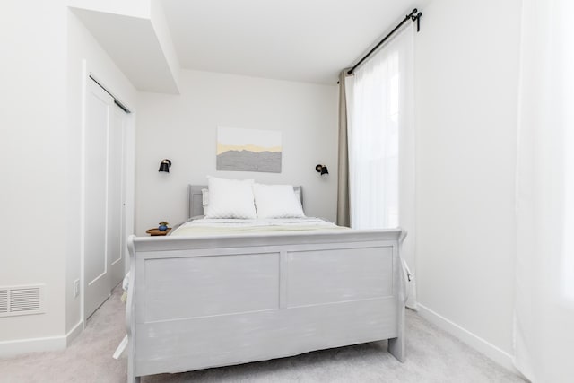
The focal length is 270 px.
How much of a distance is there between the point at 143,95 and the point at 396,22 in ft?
9.55

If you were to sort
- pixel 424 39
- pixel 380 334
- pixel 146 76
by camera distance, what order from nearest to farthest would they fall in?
pixel 380 334 < pixel 424 39 < pixel 146 76

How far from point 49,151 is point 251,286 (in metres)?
1.58

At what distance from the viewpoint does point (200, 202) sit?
131 inches

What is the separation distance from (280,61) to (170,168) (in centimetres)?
186

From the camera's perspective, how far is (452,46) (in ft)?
6.44

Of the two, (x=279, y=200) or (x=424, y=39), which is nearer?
(x=424, y=39)

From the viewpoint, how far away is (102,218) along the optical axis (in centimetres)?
242

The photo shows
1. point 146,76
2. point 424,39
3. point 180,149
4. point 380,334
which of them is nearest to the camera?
point 380,334

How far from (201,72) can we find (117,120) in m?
1.21

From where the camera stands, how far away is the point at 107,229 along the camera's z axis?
2.52 metres

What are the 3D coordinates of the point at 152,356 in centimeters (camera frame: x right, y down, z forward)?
(-64, 79, 127)

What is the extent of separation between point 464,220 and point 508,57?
104 cm

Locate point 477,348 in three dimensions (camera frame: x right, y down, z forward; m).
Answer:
(1.23, 1.01, 1.72)

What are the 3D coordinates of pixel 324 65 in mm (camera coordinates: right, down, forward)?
(450, -1530, 3225)

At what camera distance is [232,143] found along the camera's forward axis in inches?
137

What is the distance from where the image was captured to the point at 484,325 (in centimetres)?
169

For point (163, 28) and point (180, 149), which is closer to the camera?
point (163, 28)

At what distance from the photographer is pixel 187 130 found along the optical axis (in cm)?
339

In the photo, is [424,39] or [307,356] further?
[424,39]

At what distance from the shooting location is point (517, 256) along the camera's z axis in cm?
148

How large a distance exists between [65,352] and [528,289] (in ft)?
8.99

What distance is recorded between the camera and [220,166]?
11.3 ft
